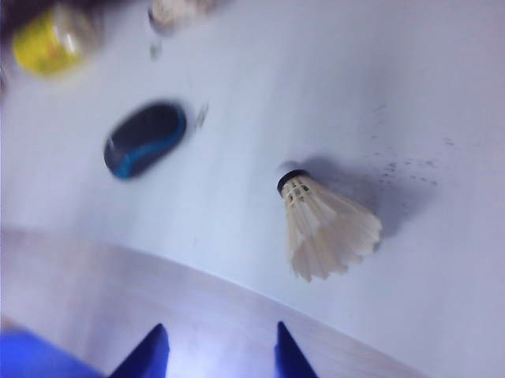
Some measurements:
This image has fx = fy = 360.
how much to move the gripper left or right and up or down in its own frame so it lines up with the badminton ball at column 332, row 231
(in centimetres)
right by 5.8 centimetres and down by 7.3 centimetres
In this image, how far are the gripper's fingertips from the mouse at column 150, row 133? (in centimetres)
about 28.2 centimetres
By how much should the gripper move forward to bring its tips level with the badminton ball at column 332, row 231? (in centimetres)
about 13.3 centimetres
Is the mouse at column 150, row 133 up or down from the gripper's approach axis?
down
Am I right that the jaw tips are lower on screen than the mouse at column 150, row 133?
yes
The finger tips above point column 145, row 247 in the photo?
no
